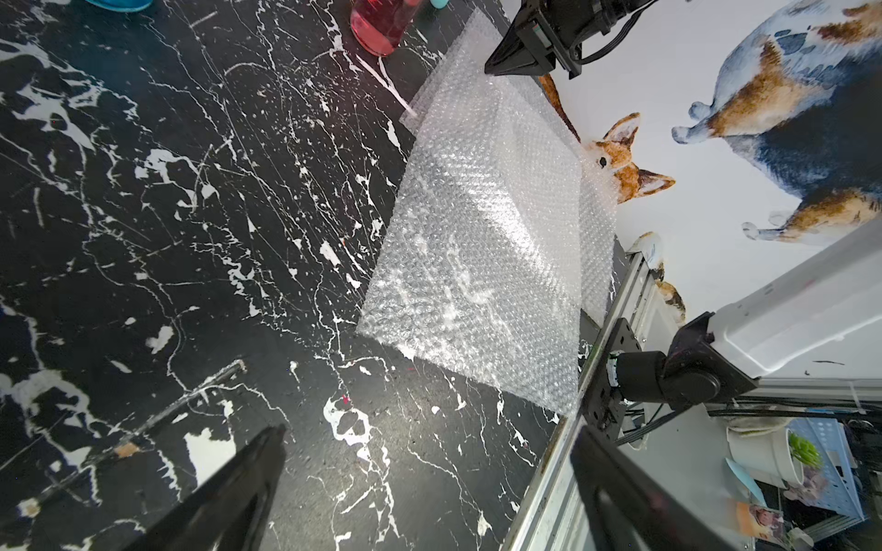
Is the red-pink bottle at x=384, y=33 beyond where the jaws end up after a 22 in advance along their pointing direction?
no
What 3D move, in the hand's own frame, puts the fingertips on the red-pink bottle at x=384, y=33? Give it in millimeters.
46 mm left, then 146 mm up, then 314 mm forward
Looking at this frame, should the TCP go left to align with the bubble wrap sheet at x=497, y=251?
no
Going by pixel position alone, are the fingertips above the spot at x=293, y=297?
no
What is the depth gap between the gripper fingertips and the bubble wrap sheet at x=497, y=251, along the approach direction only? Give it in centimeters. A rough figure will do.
about 28 cm
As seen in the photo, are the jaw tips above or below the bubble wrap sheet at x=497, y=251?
below
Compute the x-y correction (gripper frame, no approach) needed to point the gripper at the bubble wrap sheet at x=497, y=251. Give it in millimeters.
80 mm right, then 61 mm down
